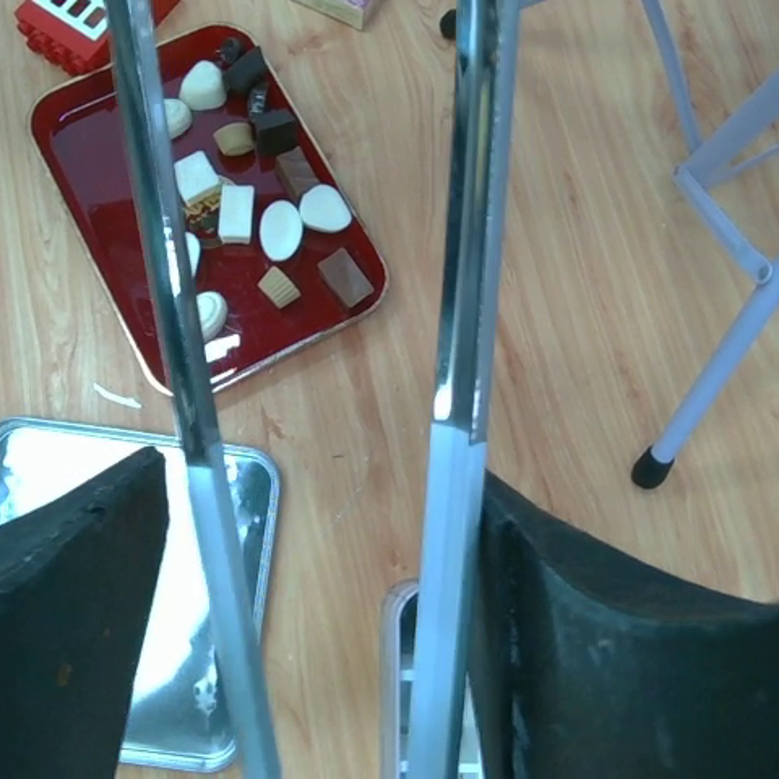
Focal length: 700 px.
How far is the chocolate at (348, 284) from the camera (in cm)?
45.0
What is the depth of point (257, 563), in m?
0.422
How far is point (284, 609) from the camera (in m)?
0.420
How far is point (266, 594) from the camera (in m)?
0.419
